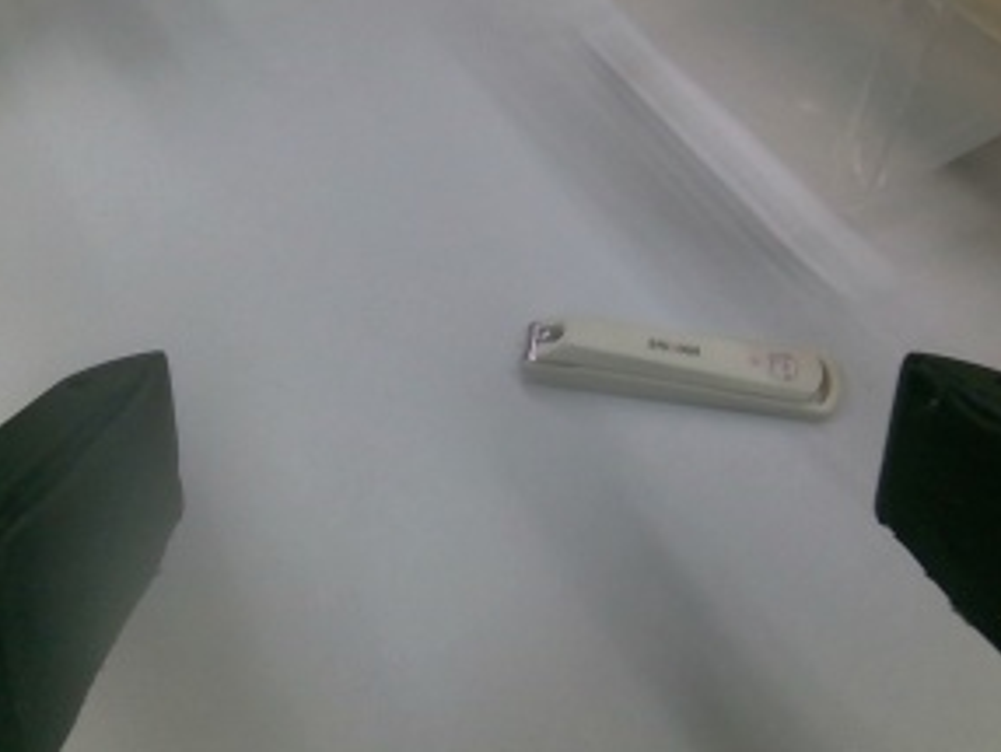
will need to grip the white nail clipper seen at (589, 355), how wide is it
1.5 cm
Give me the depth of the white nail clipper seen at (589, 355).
17.6 cm
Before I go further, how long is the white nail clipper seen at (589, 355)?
7.0 cm
